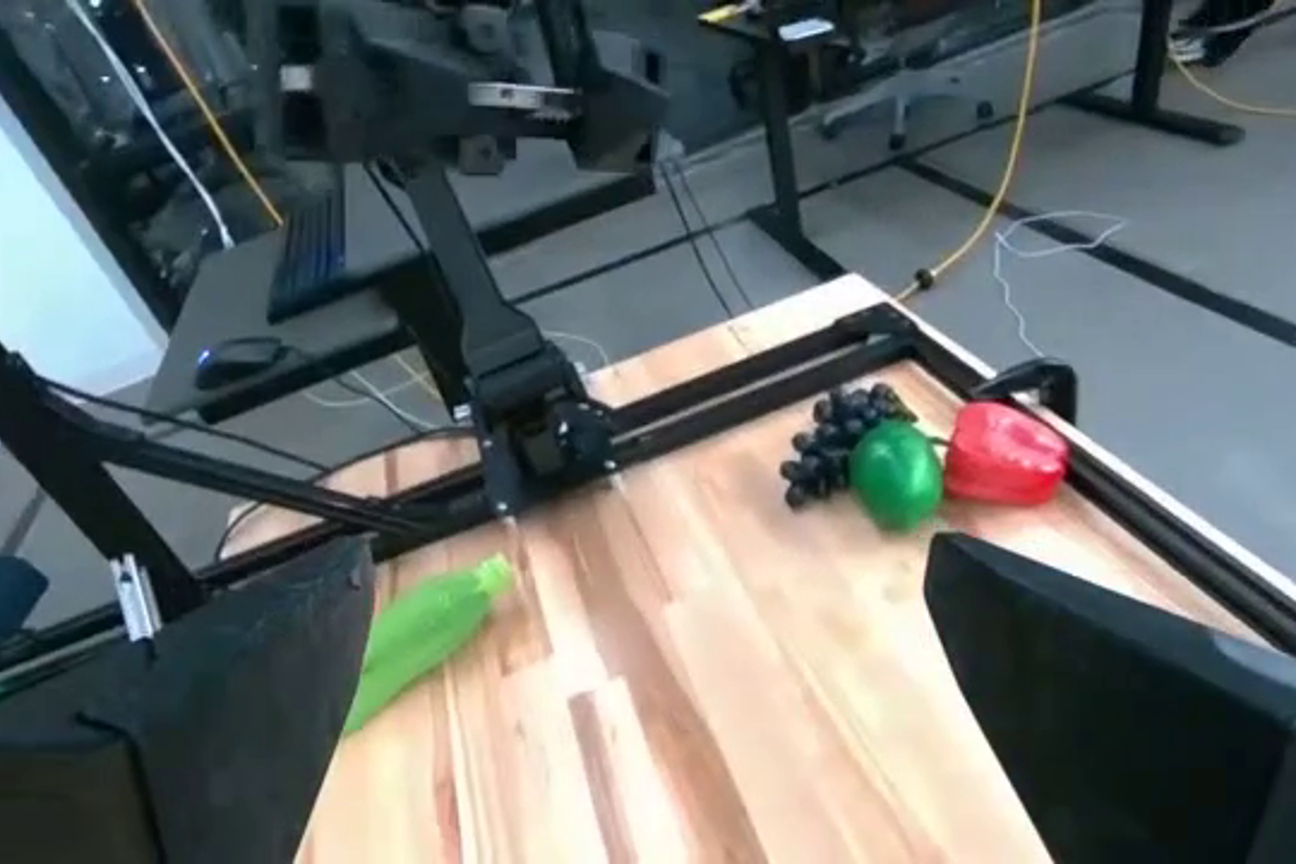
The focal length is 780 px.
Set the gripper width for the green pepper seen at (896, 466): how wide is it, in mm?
I'd put it at 65 mm.
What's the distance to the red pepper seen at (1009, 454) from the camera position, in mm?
566 mm from the camera.
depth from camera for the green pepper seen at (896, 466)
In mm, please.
I'd estimate 582 mm.
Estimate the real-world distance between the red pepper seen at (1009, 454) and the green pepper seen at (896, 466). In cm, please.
About 7.9 cm apart.
